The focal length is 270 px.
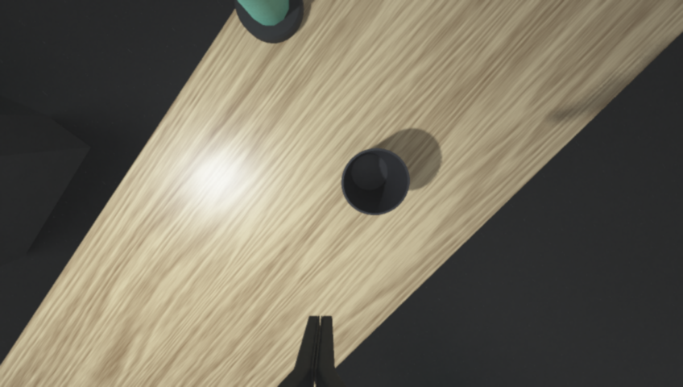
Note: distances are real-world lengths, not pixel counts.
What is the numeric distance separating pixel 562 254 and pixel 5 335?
282.7 cm

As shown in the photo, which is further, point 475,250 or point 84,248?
point 475,250

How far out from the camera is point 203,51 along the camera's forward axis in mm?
1089

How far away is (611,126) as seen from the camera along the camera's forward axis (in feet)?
3.804

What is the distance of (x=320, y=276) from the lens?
1.589ft

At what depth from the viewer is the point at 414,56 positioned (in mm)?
396

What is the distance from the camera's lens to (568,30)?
388 mm

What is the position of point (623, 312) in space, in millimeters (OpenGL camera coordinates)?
(1423, -599, -1386)

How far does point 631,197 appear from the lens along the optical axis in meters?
1.237

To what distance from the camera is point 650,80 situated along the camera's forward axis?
3.657 feet

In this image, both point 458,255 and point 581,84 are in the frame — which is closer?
point 581,84

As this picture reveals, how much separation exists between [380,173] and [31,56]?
5.051ft

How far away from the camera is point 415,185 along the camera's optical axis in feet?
1.455

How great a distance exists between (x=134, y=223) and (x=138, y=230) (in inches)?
0.49

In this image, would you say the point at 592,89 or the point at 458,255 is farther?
the point at 458,255

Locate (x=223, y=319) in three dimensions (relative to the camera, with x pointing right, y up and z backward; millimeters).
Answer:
(-217, -232, -506)

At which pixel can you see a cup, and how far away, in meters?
(375, 181), 0.438 meters

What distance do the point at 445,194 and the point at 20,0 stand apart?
168.2 cm
